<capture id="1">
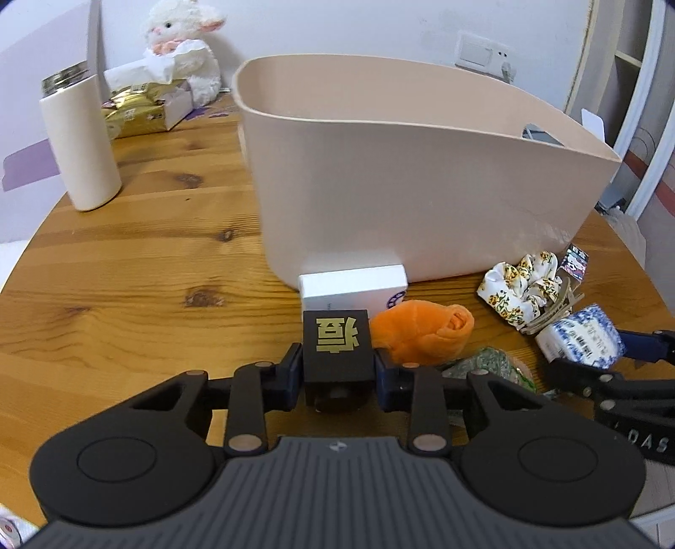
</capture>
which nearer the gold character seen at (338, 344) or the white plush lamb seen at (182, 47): The gold character
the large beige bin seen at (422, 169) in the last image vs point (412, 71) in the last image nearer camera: The large beige bin seen at (422, 169) in the last image
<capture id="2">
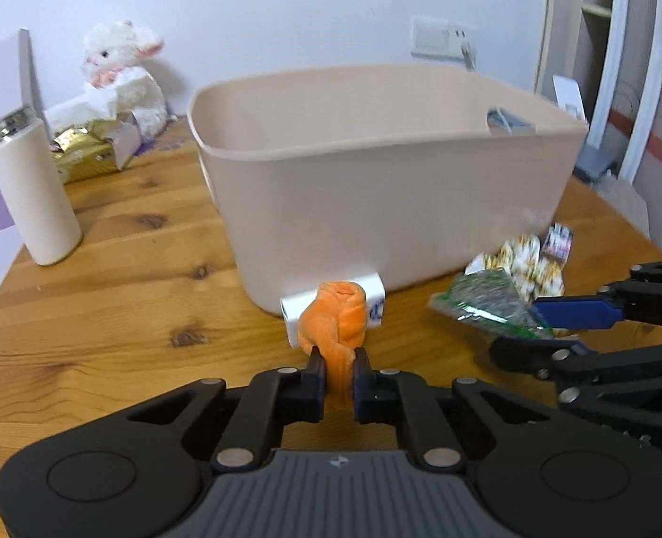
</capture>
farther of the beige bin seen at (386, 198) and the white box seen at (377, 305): The white box
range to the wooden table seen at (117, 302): 23.7 centimeters
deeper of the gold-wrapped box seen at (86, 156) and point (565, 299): The gold-wrapped box seen at (86, 156)
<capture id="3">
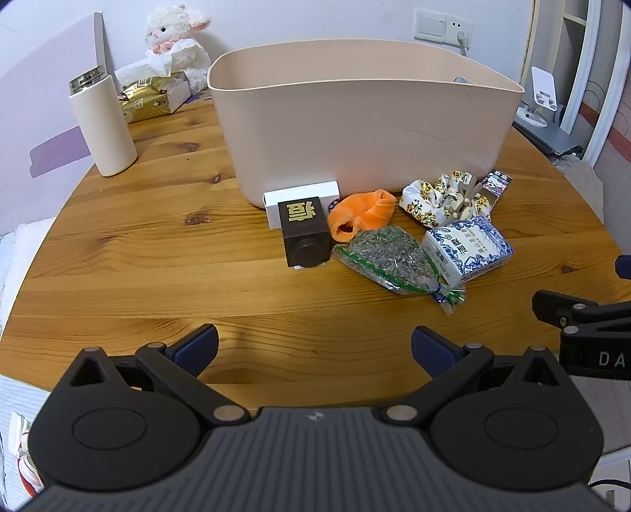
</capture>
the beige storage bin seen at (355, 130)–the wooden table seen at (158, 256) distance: 19.3 centimeters
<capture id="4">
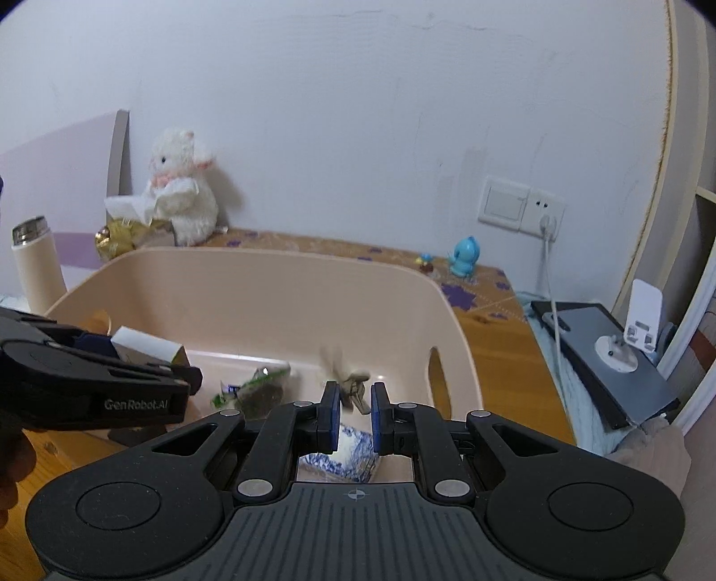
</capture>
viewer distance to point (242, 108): 52.5 centimeters
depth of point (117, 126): 51.7 centimeters
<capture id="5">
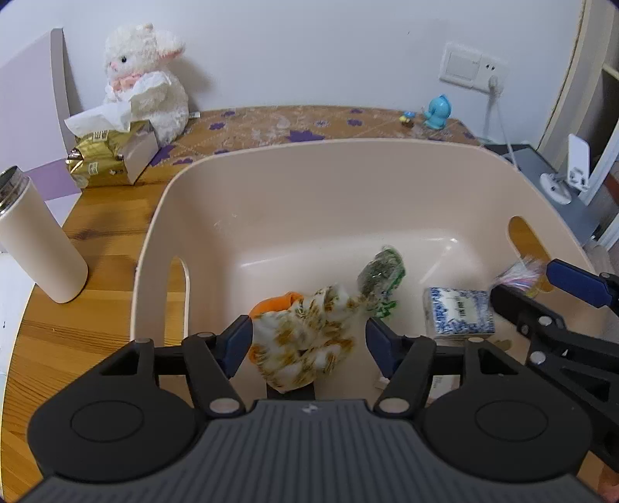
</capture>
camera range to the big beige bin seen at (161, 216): 16.0 centimeters
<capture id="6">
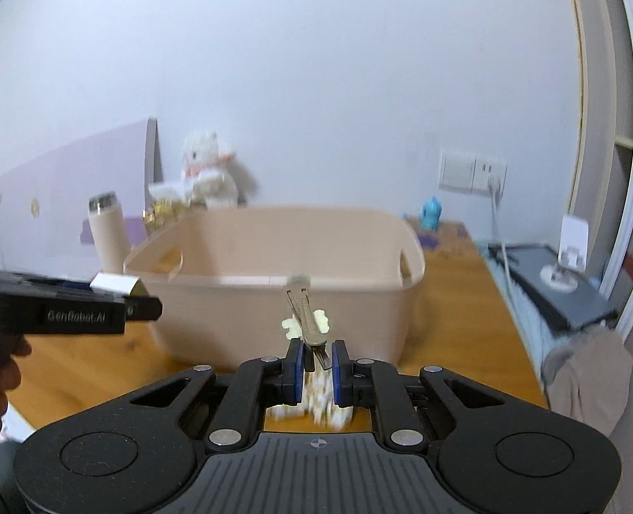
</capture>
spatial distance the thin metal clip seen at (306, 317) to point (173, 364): 25.0 centimeters
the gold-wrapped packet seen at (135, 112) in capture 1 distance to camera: 35.5 centimeters
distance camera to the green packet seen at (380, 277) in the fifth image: 23.3 centimeters
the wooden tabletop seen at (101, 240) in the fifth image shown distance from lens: 29.4 centimeters
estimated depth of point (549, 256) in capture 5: 18.4 centimeters
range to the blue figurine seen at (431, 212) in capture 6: 65.3 centimeters
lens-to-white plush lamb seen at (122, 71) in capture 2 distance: 42.7 centimeters
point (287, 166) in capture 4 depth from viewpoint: 58.3 centimeters
